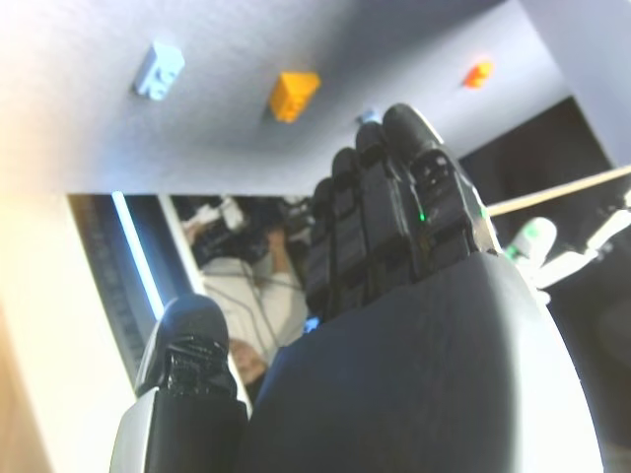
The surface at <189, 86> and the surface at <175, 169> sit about 11 centimeters from each other.
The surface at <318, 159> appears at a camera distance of 41 centimeters.
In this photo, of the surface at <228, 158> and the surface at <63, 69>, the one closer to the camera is the surface at <63, 69>.
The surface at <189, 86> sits 21 centimeters from the camera.
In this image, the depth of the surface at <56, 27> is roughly 14 centimeters.
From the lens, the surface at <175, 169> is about 30 centimeters away.
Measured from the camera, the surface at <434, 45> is 28 centimeters away.
